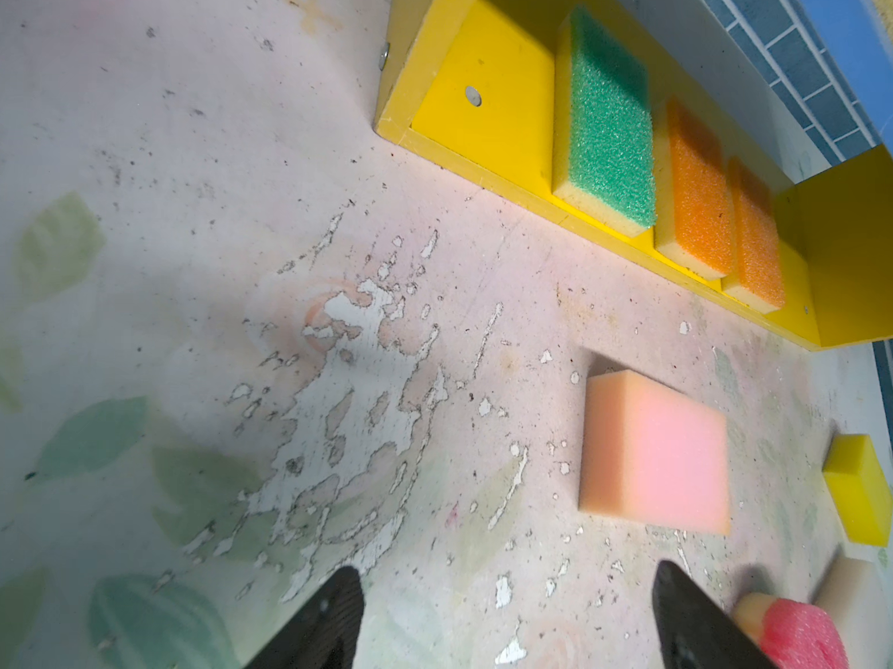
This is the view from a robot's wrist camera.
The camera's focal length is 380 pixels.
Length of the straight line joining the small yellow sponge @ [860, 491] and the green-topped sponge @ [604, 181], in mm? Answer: ~415 mm.
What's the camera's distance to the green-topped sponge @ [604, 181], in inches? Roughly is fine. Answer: ~9 in.
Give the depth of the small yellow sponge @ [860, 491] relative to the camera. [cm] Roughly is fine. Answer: ~39 cm.
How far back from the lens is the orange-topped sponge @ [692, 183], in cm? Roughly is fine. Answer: ~28 cm.
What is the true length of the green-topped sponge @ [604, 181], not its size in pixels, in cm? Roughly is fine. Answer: ~12 cm.
